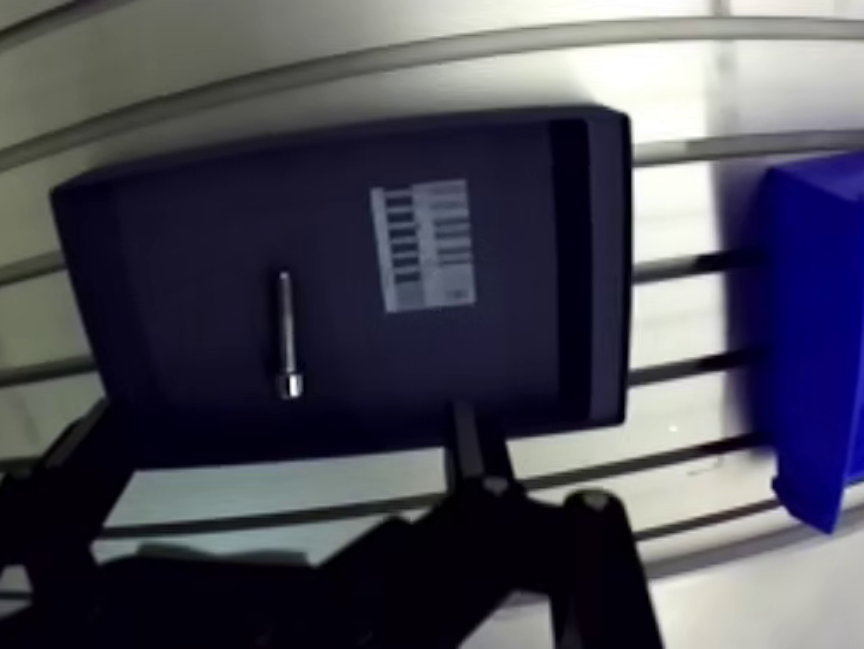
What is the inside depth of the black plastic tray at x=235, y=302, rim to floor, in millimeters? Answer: 23 mm
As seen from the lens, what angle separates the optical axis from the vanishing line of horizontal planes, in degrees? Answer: 66 degrees
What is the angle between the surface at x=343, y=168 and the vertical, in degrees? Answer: 89 degrees
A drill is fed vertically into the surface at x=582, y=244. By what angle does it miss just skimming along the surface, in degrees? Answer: 15 degrees
